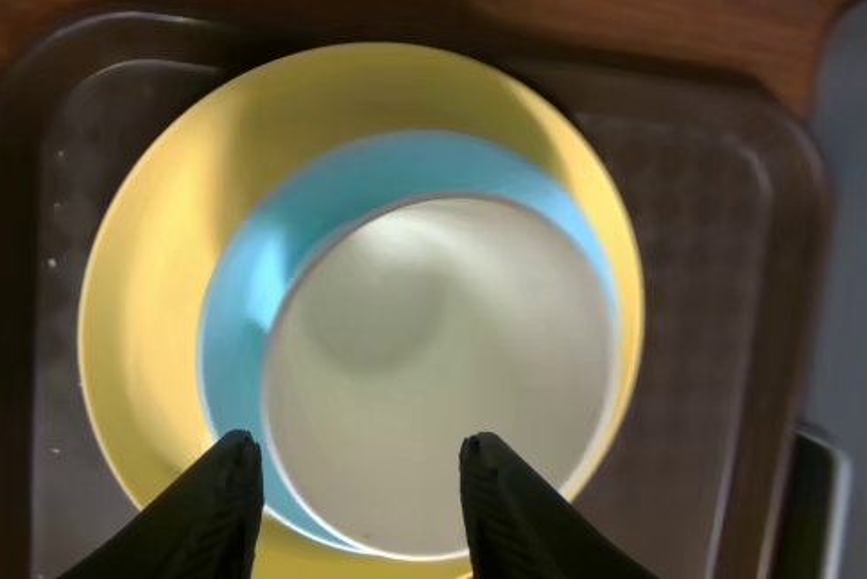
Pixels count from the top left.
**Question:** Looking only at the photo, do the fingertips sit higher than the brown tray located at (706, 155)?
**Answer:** nope

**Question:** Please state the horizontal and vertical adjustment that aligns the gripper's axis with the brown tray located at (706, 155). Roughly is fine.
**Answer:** 14 cm to the right and 1 cm up

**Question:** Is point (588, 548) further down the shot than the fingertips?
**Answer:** yep

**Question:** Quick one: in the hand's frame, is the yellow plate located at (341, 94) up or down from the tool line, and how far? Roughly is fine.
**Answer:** 4 cm up

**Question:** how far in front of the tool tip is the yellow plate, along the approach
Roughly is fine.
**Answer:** 12 cm

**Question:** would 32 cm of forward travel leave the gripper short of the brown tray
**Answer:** nope

